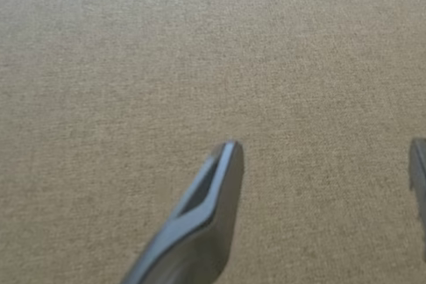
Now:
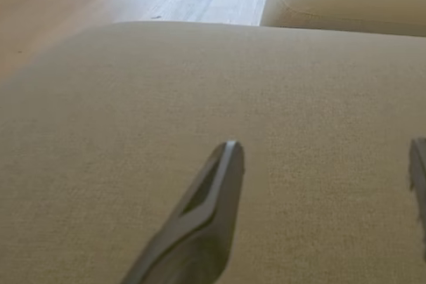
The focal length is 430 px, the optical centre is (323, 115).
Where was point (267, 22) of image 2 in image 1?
out of view
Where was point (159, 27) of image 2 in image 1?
out of view
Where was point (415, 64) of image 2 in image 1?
out of view
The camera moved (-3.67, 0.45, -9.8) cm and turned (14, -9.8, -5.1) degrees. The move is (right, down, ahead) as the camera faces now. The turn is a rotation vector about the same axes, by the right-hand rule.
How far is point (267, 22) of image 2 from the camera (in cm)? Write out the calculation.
Match in image 1: out of view, so can't triangulate
Depth: about 77.5 cm
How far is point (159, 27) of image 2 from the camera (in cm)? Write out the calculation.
Match in image 1: out of view, so can't triangulate
Depth: about 51.0 cm
